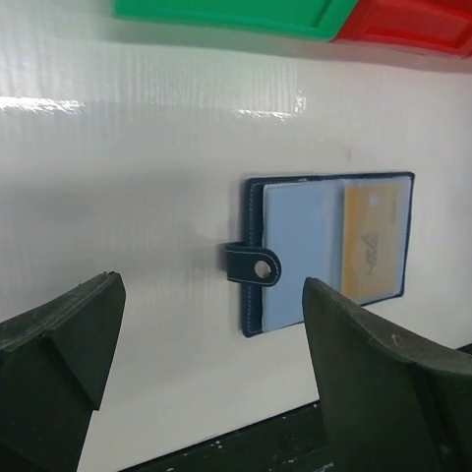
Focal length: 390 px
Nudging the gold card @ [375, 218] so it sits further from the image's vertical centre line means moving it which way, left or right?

right

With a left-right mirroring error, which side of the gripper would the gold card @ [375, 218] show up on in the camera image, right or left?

left

